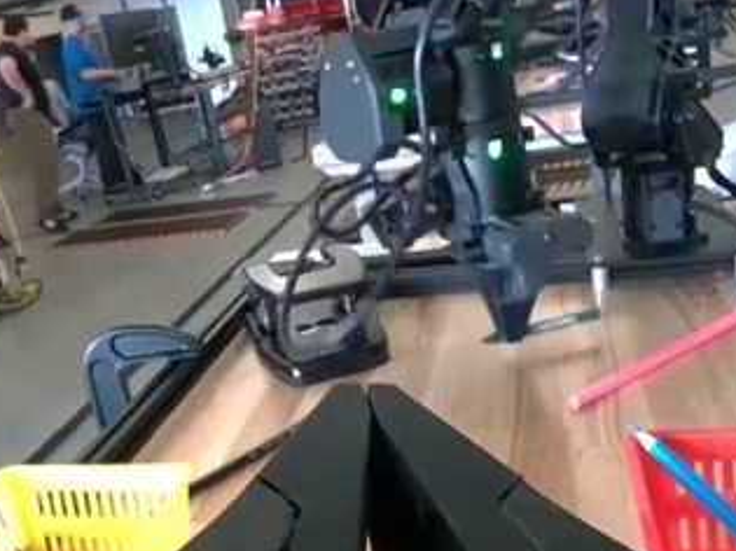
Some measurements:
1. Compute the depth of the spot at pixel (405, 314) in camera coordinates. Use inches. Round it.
26in.
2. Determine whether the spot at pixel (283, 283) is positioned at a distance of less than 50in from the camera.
Yep.
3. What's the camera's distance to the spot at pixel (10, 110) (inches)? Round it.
That's 184in.
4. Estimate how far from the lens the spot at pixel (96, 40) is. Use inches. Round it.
I'd estimate 189in.
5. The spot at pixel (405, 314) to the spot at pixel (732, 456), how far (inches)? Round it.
Around 14in.
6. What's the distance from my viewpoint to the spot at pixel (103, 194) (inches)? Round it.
203in or so.
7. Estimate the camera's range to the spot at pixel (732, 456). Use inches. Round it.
It's roughly 12in from the lens.
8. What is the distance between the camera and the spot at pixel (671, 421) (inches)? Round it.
Around 17in.
